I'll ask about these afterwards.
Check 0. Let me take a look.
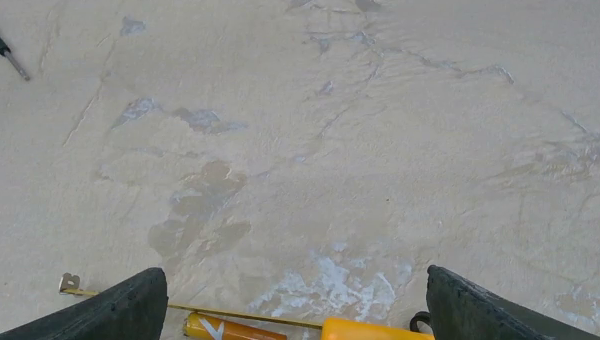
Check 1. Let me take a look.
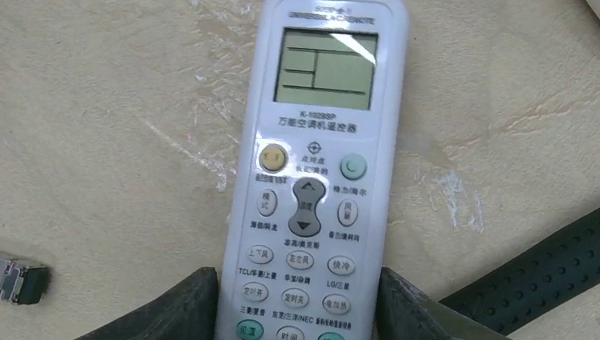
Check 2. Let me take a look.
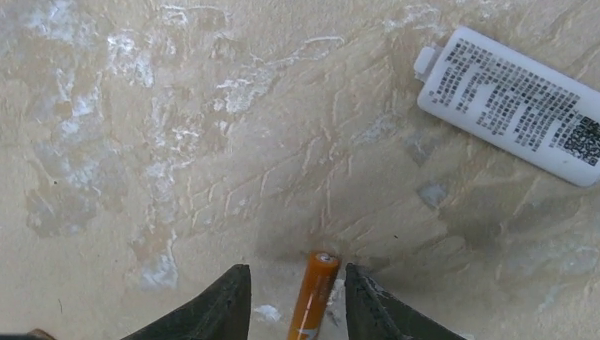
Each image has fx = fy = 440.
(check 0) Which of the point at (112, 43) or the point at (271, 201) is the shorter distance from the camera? point at (271, 201)
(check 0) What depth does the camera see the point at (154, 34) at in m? 0.282
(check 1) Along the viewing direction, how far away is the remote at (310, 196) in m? 0.127
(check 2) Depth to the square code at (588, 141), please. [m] 0.120
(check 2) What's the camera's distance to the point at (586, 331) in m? 0.133
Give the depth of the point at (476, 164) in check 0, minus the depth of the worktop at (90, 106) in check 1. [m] 0.068
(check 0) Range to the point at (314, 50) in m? 0.276
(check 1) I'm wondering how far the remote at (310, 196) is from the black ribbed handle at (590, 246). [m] 0.092
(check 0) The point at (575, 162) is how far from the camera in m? 0.233
